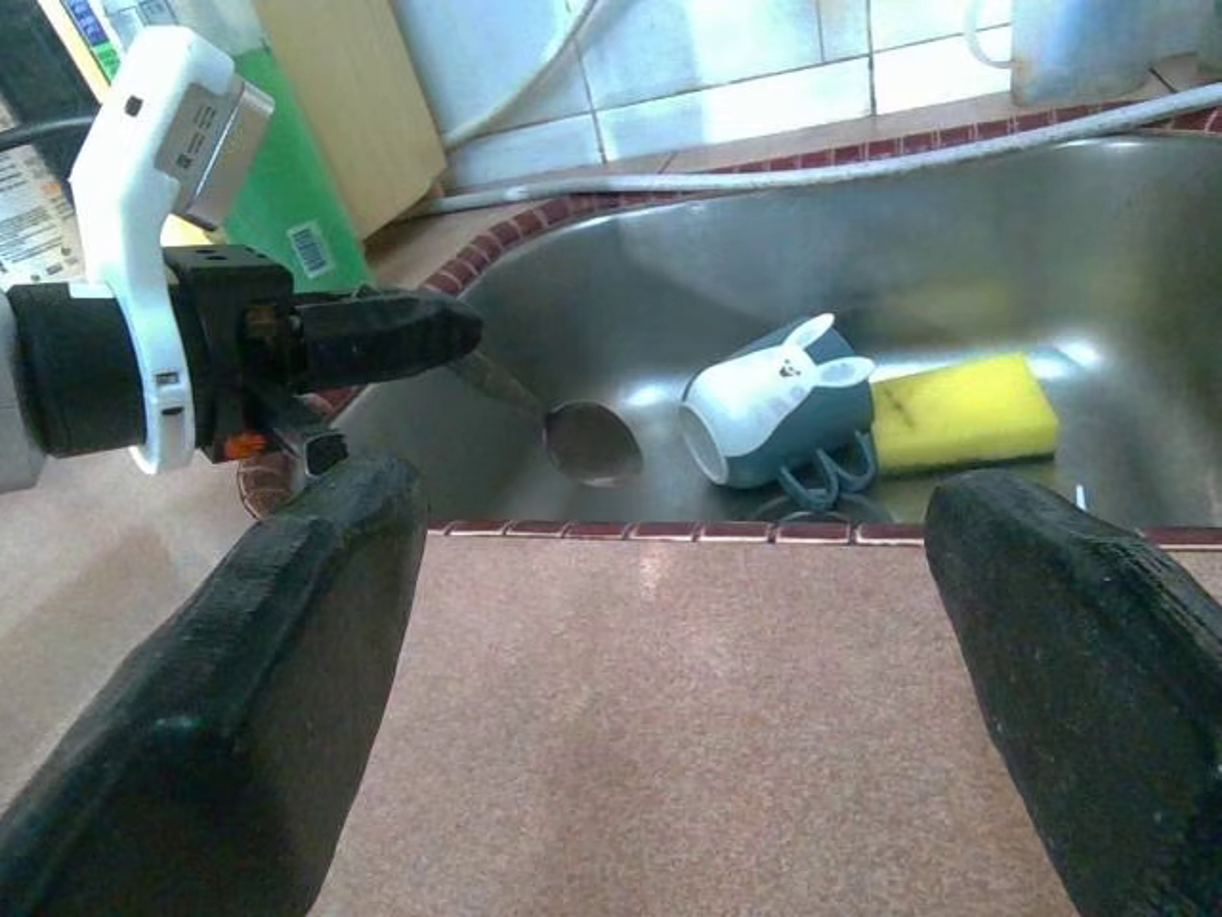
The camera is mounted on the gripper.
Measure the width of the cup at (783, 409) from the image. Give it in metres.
About 0.104 metres, judging by the image.
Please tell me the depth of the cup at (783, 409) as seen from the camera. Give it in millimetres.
Approximately 421 millimetres.
